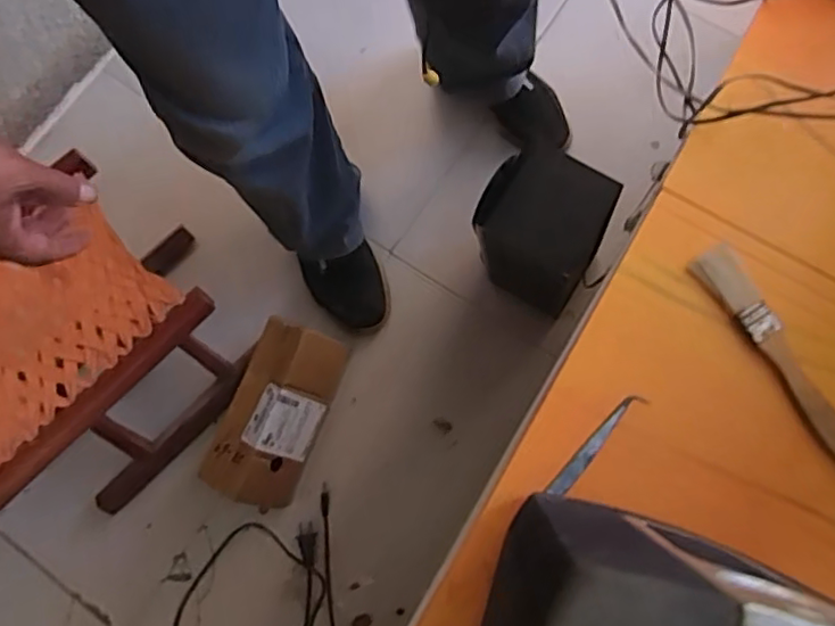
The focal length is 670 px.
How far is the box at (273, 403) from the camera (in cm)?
88.0
